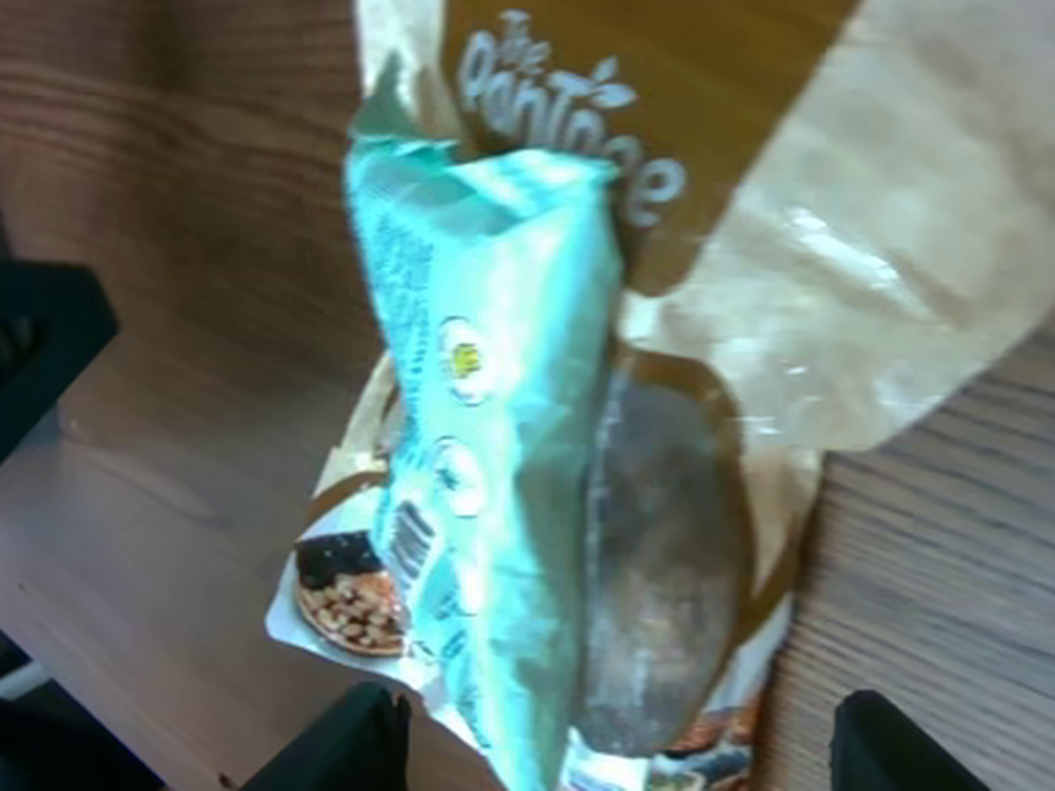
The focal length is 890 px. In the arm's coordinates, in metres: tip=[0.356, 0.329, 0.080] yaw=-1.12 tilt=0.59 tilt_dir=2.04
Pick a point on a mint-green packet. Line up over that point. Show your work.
Mint-green packet: pixel (492, 260)
Spot straight below the gripper: (913, 432)
Gap right in the image ≈ -0.041 m
Gap up in the image ≈ 0.040 m
Image right, in the arm's axes = (cos(yaw), sin(yaw)) = (cos(-1.12), sin(-1.12)) = (0.436, -0.900)
Image up, in the arm's axes = (-sin(yaw), cos(yaw)) = (0.900, 0.436)
Move = gap right × image right + gap up × image up = -0.041 × (0.436, -0.900) + 0.040 × (0.900, 0.436) = (0.018, 0.054) m
Goal = tip + move = (0.356, 0.329) + (0.018, 0.054) = (0.374, 0.383) m
Length of the move = √(0.018² + 0.054²) = 0.057 m
Already lined up (within 0.02 m)? 0.057 ≥ 0.02, so no
